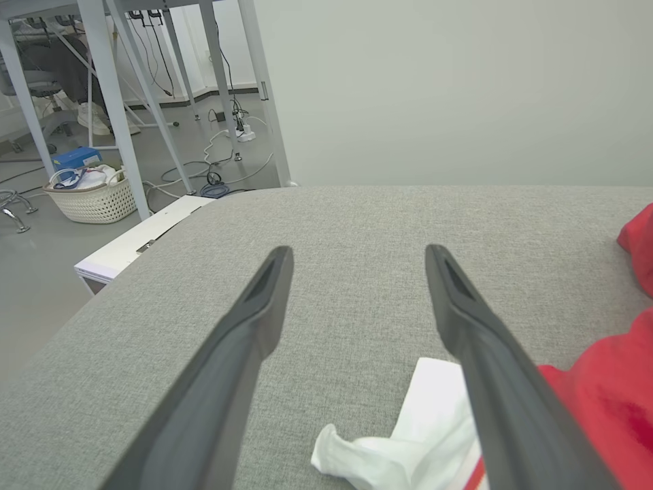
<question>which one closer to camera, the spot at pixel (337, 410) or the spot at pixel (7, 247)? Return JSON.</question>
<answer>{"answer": "spot at pixel (337, 410)"}</answer>
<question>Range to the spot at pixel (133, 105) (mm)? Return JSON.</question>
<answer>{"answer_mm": 2630}</answer>
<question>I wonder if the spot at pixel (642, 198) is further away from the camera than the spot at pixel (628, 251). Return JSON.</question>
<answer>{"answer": true}</answer>
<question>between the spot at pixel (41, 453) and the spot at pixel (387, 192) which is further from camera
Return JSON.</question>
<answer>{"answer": "spot at pixel (387, 192)"}</answer>
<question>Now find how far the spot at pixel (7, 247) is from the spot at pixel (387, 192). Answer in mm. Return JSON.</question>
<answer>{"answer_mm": 1547}</answer>
